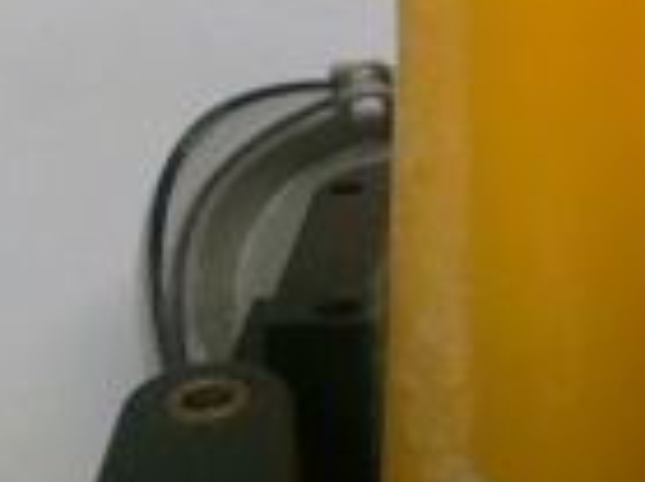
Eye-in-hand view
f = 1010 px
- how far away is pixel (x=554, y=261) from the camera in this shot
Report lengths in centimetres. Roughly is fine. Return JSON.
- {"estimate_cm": 8}
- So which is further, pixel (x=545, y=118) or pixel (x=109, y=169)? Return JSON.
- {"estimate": "pixel (x=109, y=169)"}
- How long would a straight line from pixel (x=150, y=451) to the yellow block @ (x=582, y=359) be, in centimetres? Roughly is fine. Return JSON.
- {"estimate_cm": 3}
